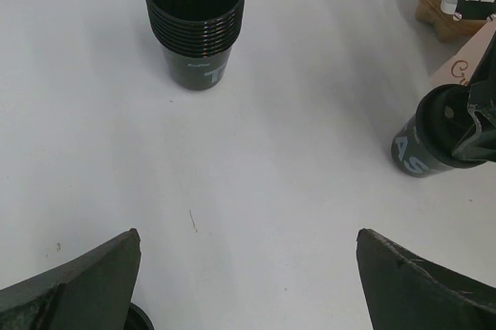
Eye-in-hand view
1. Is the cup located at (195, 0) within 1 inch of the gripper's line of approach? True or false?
false
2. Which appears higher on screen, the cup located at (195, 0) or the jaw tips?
the cup located at (195, 0)
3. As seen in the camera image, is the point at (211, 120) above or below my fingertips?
above
